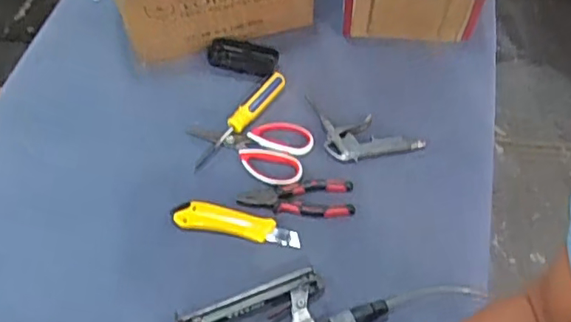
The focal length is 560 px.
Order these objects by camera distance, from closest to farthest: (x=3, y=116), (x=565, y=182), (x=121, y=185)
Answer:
(x=121, y=185), (x=3, y=116), (x=565, y=182)

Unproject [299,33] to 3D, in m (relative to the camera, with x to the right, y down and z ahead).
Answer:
(0.023, -0.205, 0.900)

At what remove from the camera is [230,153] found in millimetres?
808

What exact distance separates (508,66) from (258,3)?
1114mm

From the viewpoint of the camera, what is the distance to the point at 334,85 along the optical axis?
0.854 meters

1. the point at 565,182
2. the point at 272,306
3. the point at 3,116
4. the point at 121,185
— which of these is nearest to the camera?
the point at 272,306

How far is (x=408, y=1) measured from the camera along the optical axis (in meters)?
0.816

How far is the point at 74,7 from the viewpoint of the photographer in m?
0.968

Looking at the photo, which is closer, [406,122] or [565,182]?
[406,122]

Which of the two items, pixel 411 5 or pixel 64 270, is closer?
pixel 64 270

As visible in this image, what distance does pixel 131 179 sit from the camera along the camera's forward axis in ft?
2.541

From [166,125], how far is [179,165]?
68 millimetres

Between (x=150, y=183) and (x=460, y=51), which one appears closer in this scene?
(x=150, y=183)

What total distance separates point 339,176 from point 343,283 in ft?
0.514

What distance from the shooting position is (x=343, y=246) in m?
0.719

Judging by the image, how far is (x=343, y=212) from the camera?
747 mm

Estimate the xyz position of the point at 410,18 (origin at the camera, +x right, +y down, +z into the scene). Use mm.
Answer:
(188, -214, 844)

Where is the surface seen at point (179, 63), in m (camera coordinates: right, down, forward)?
(-0.168, -0.153, 0.882)

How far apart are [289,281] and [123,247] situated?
22.6cm

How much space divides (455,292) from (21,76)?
0.718m

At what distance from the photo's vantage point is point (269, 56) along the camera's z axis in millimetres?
882

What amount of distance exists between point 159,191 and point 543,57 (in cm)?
142.4

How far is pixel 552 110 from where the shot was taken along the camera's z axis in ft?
5.485
